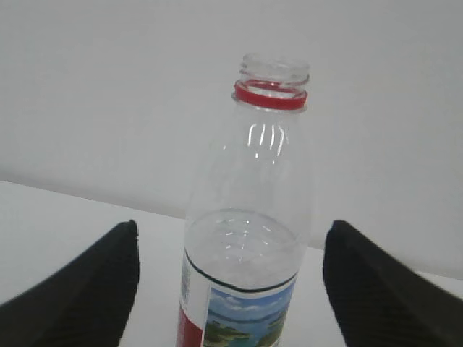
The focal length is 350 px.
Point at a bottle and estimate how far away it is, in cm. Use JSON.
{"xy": [247, 227], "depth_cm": 16.8}
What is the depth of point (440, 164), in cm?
35.5
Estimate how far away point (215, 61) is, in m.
0.350
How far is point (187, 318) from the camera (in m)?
0.192
